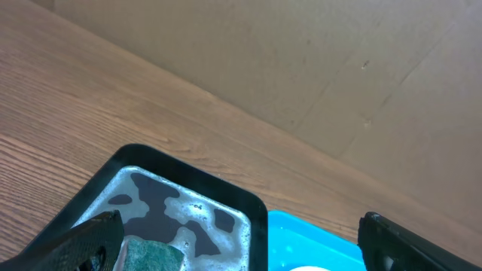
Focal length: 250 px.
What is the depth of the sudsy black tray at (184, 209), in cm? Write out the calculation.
Physical span ~ 20.3 cm
Opposite edges: (74, 196), (267, 219)
Span in the image = sqrt((267 - 74)**2 + (219 - 196)**2) = 194 px
Distance from the camera = focal length * physical span / span in the image = 250 * 20.3 / 194 = 26.2 cm
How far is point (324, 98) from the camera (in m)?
0.60
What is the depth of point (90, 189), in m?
0.23
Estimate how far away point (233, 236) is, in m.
0.29
